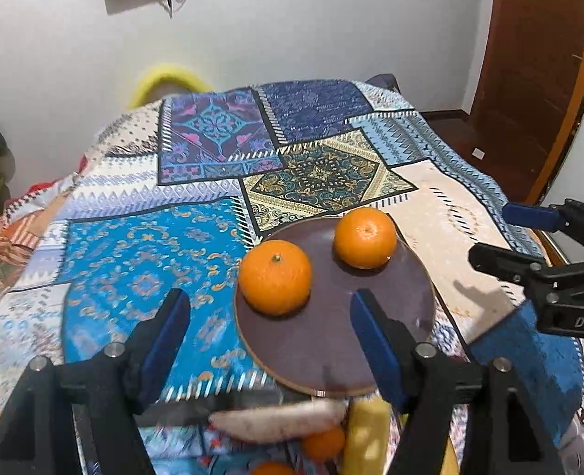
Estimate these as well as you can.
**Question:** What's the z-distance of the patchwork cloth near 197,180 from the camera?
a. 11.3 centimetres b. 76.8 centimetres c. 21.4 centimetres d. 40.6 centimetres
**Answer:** d

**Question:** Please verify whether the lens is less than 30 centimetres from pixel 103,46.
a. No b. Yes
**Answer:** a

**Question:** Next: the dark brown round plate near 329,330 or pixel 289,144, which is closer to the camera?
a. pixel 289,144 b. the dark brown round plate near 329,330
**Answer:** b

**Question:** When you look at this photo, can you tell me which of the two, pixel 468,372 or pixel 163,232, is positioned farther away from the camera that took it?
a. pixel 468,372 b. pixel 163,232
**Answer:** b

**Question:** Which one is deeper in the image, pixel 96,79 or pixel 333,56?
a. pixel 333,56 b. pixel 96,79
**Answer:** a

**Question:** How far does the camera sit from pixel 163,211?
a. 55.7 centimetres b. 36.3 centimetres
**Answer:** b

